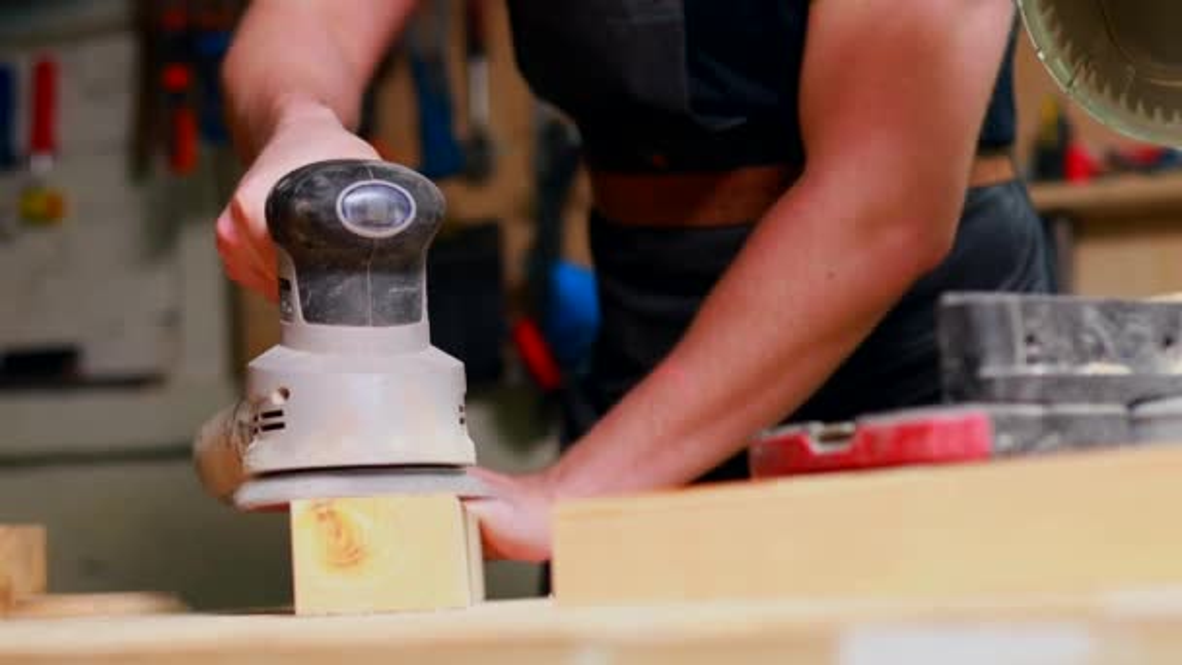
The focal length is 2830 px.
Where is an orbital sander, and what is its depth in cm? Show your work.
Pixel: (347, 354)
Edge pixels: (327, 494), (374, 164)
Size in pixels = sqrt((374 - 327)^2 + (494 - 164)^2) = 333 px
True size ≈ 17.1 cm
Distance from the camera = focal length * true size / size in pixels = 2830 * 17.1 / 333 = 145.3 cm
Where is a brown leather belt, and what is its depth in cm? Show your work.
Pixel: (724, 193)
Edge pixels: (595, 201), (1015, 174)
Size in pixels = sqrt((1015 - 595)^2 + (201 - 174)^2) = 421 px
True size ≈ 29.6 cm
Distance from the camera = focal length * true size / size in pixels = 2830 * 29.6 / 421 = 199.0 cm
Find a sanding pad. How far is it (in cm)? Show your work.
Pixel: (356, 485)
Edge pixels: (234, 494), (483, 483)
Size in pixels = sqrt((483 - 234)^2 + (494 - 483)^2) = 249 px
True size ≈ 12.6 cm
Distance from the camera = focal length * true size / size in pixels = 2830 * 12.6 / 249 = 143.2 cm
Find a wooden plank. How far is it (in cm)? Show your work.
Pixel: (383, 555)
Edge pixels: (292, 555), (479, 555)
Size in pixels = 479 - 292 = 187 px
True size ≈ 9.0 cm
Distance from the camera = focal length * true size / size in pixels = 2830 * 9.0 / 187 = 136.2 cm
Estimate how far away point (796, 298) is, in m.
1.725
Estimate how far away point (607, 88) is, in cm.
190.2
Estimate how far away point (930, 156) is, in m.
1.708
